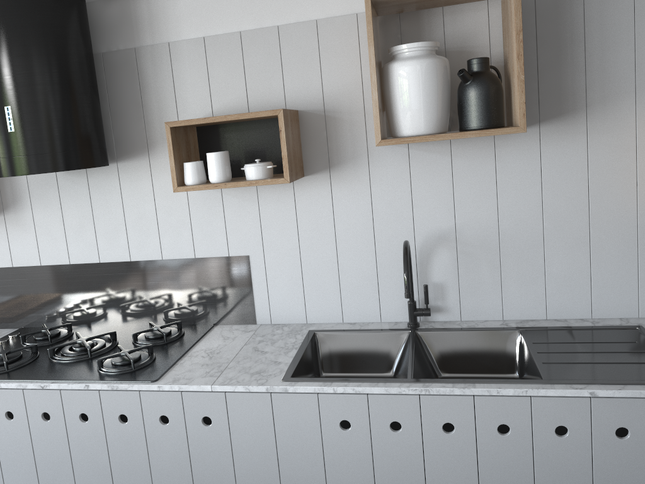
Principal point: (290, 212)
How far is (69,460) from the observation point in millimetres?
1974

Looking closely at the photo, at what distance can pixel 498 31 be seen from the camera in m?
1.96

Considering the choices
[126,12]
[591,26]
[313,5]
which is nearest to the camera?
[591,26]

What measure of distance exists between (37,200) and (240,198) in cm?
96

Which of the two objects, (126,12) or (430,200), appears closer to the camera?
(430,200)

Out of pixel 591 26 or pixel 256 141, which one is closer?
pixel 591 26

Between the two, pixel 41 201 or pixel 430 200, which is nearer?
pixel 430 200

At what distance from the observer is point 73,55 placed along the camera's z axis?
6.75 ft

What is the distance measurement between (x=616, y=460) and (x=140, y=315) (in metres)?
1.84

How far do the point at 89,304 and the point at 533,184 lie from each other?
6.33 feet

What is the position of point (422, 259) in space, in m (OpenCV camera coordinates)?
(0.51, 0.18, 2.14)

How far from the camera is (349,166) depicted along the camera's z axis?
2.15 metres

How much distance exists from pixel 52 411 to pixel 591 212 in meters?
2.03

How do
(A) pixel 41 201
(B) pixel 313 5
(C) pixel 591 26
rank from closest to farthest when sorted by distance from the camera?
(C) pixel 591 26
(B) pixel 313 5
(A) pixel 41 201

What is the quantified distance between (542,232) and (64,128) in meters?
1.79

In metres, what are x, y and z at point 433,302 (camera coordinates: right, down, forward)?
(0.56, 0.35, 2.16)

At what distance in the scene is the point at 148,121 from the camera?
2320mm

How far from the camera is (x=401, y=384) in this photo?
1.67 metres

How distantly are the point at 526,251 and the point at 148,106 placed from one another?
5.23 ft

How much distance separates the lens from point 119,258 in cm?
245

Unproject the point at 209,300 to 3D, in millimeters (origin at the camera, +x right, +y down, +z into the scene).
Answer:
(-345, 377, 2380)

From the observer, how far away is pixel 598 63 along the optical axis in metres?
1.90

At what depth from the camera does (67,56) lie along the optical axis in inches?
80.2
